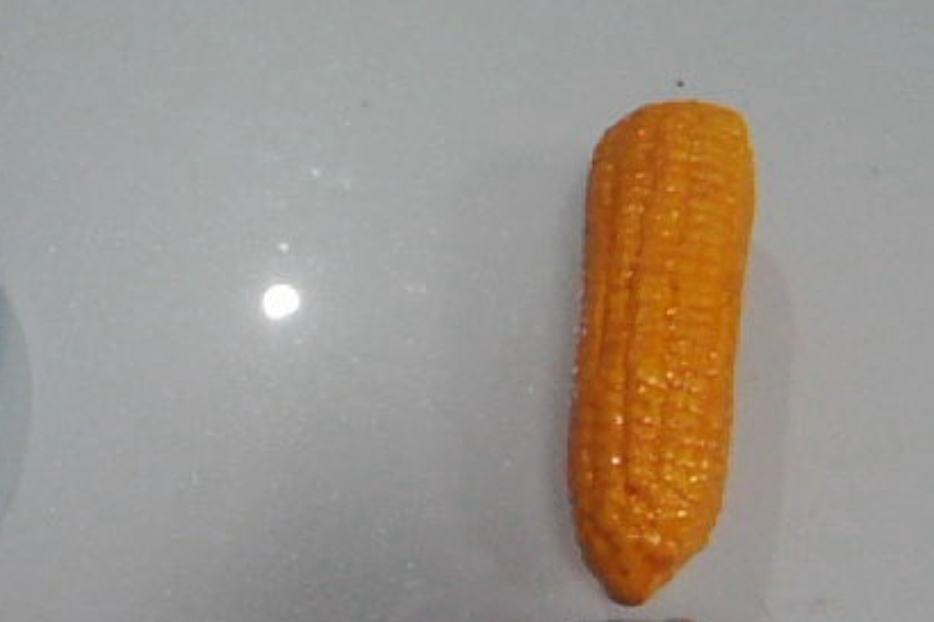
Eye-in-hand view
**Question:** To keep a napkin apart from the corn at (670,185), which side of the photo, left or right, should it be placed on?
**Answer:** left

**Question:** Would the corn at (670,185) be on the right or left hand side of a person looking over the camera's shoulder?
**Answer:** right

